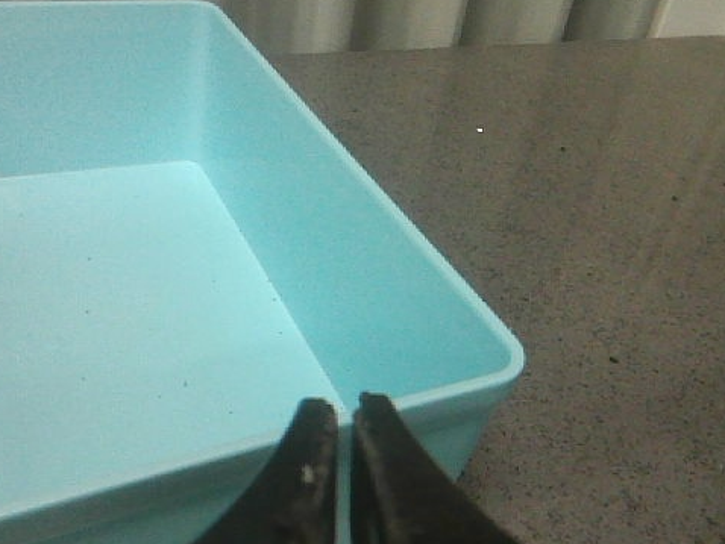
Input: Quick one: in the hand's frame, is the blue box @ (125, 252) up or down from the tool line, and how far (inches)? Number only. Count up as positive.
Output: -2
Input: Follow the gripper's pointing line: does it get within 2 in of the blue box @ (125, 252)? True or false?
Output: false
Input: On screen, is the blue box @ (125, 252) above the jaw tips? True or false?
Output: true
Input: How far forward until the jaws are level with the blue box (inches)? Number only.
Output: 11
